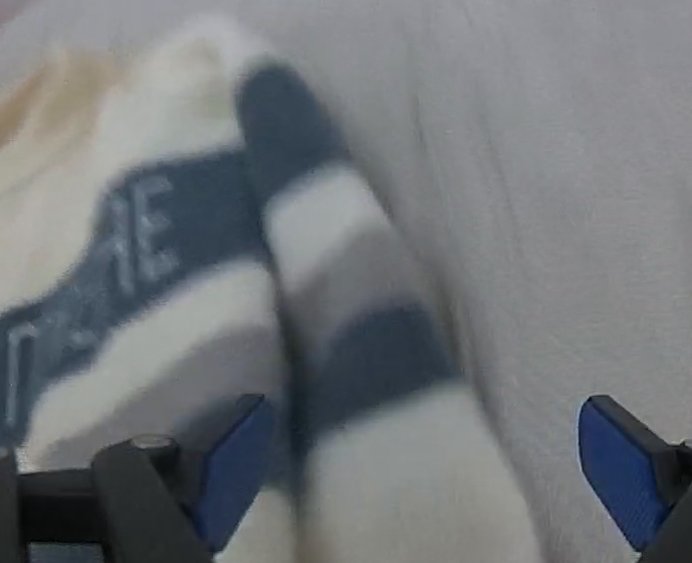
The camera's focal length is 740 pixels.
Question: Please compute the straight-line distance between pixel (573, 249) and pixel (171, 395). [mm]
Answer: Straight line: 136 mm.

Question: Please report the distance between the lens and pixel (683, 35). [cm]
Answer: Estimated at 25.7 cm.

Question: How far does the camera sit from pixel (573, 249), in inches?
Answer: 9.1 in or so.

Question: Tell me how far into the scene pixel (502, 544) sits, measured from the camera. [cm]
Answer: 19.0 cm from the camera.

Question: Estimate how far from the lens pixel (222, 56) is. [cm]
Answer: That's 34.6 cm.

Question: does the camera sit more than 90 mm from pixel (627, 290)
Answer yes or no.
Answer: Yes

